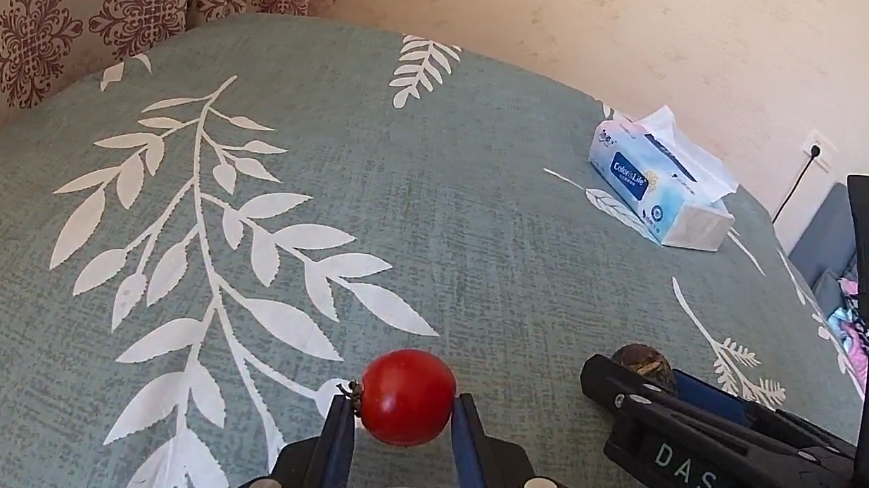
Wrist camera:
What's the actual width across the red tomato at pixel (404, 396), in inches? 1.0 in
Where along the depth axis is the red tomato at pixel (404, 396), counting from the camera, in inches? 4.5 in
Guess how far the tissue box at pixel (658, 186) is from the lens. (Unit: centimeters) 28.5 cm
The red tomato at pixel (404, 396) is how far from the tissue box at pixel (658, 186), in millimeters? 284 mm
